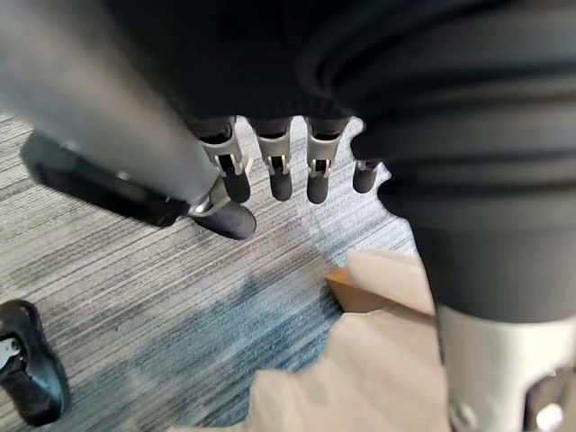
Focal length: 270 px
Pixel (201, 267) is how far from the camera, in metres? about 0.536 m
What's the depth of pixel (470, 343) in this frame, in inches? about 2.6 in
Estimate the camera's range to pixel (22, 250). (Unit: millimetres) about 465 mm
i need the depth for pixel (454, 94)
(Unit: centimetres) about 4.8 cm
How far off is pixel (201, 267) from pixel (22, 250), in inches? about 11.6 in
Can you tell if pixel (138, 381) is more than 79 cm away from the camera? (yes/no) no
